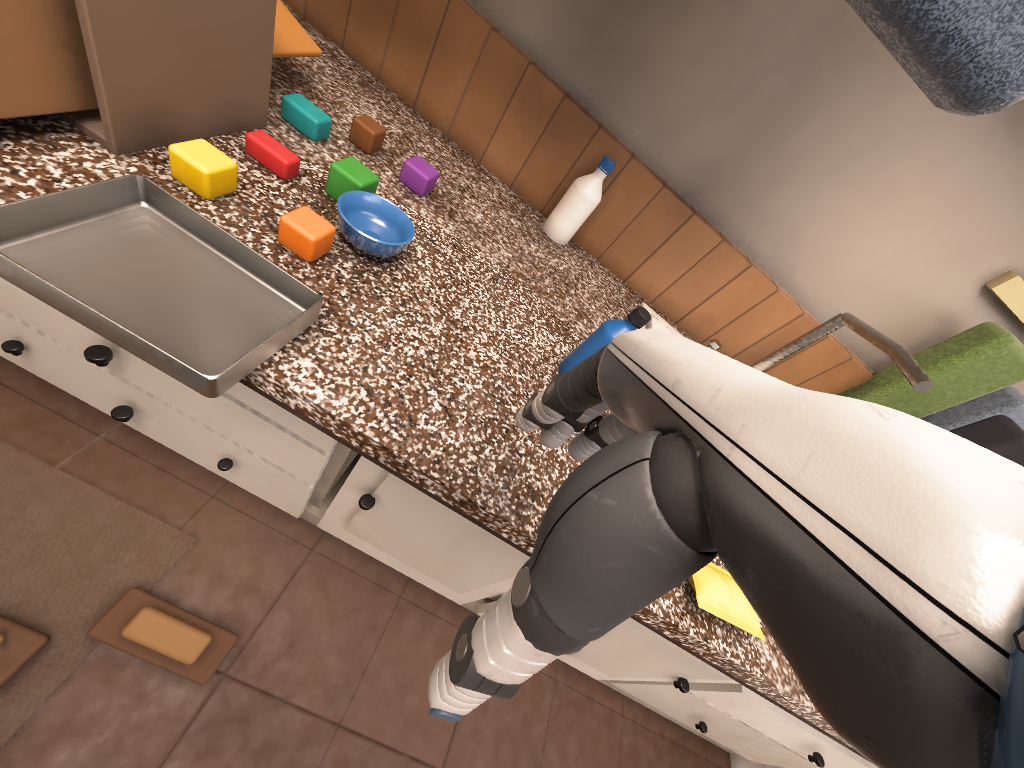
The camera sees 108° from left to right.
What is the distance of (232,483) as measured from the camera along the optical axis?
1.056 m

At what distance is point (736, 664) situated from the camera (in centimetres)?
47.8

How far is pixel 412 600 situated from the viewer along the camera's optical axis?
1.140 m

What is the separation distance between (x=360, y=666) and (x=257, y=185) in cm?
113.8

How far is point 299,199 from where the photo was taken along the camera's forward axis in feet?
1.631

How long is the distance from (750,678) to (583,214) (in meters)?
0.830

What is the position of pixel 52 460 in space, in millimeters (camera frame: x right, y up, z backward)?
(-1105, -184, -893)

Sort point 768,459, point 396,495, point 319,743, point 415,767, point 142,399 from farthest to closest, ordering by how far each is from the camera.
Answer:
point 415,767 → point 319,743 → point 142,399 → point 396,495 → point 768,459

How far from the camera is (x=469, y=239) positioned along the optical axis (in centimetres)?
66.8

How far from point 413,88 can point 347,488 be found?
2.884 feet

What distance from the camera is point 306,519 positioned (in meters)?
1.096

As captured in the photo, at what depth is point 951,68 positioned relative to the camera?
1.136 ft

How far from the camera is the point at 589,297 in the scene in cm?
79.8

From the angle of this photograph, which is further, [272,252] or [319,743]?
[319,743]

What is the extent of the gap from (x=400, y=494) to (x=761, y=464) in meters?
0.723

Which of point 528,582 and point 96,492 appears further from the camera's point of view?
point 96,492

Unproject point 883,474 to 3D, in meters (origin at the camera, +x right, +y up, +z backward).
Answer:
(0.062, -0.015, -0.062)

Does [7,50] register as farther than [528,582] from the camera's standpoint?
Yes

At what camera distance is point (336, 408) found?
372 mm

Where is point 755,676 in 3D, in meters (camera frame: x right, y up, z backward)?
(0.318, -0.382, -0.485)

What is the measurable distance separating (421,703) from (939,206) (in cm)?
168.6

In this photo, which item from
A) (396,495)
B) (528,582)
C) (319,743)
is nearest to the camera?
(528,582)

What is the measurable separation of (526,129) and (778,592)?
0.929 metres
